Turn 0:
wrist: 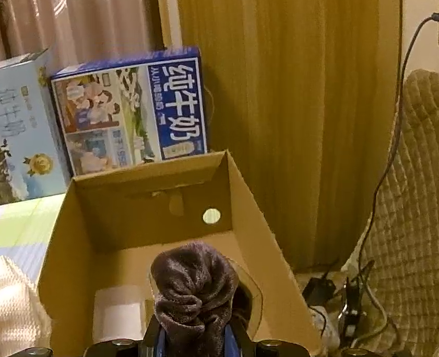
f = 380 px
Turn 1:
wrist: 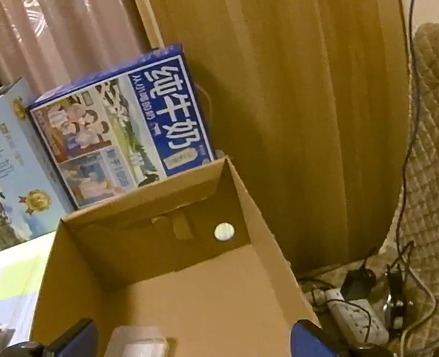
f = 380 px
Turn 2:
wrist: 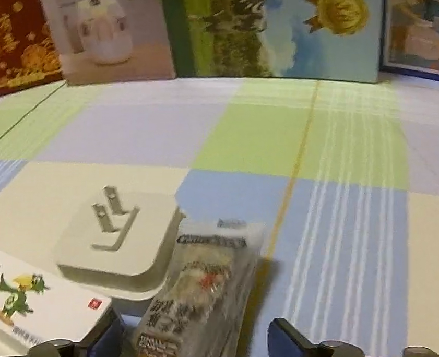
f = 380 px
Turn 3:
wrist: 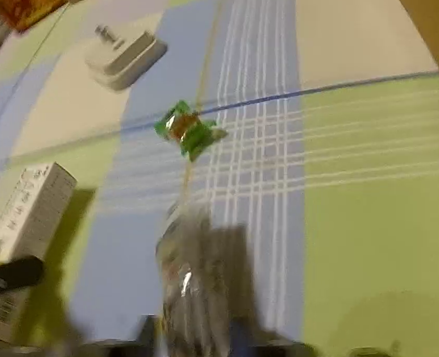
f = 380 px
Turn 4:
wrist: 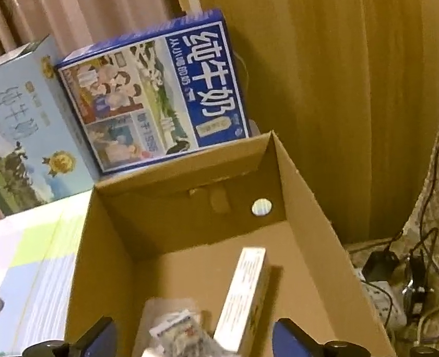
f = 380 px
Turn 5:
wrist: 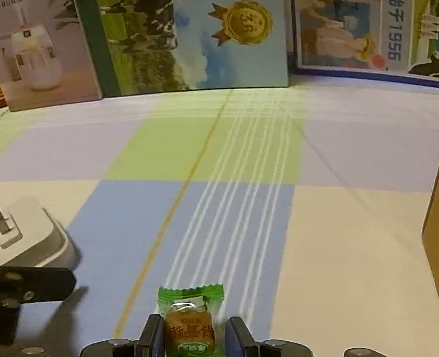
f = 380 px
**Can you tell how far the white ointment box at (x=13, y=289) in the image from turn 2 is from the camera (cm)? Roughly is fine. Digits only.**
16

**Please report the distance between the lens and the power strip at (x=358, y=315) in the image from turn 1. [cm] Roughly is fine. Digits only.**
69

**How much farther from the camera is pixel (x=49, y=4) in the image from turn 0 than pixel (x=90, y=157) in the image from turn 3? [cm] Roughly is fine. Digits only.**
104

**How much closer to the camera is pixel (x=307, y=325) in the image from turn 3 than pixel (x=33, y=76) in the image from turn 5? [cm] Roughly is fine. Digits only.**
24

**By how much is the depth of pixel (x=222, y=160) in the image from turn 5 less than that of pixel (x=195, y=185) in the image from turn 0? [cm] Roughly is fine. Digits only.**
23

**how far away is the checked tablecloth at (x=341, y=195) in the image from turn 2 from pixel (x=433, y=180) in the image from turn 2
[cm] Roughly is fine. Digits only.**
7

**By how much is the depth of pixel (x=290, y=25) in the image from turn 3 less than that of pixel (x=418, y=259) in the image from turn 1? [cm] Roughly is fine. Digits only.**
45

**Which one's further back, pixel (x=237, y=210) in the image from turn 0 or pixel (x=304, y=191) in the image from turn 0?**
pixel (x=304, y=191) in the image from turn 0

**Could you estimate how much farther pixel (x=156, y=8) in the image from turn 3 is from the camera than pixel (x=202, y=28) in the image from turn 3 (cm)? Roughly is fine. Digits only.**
6

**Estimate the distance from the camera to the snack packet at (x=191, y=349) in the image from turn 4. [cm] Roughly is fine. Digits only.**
31

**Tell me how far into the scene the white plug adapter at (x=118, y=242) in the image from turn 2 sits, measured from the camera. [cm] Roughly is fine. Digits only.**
18

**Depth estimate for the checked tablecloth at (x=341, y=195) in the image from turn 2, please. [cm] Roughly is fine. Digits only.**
23

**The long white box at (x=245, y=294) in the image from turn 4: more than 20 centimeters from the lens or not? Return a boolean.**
True

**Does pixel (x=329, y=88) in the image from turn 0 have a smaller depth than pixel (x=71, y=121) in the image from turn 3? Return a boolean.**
False

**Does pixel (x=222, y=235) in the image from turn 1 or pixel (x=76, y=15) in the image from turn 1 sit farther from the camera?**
pixel (x=76, y=15) in the image from turn 1

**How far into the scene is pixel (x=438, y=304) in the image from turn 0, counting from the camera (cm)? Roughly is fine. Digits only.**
63

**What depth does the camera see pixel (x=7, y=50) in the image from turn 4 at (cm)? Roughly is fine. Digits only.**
131

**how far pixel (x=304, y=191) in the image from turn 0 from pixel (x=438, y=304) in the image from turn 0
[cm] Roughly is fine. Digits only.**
43

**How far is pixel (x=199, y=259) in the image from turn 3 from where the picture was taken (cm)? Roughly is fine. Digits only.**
14

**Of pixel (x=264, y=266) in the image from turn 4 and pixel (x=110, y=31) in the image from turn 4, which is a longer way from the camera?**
pixel (x=110, y=31) in the image from turn 4

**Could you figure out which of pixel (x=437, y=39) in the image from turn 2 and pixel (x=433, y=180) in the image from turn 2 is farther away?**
pixel (x=437, y=39) in the image from turn 2

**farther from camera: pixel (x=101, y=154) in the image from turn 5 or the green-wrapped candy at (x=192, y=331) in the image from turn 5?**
pixel (x=101, y=154) in the image from turn 5

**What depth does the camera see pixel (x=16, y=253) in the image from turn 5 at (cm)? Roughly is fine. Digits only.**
20

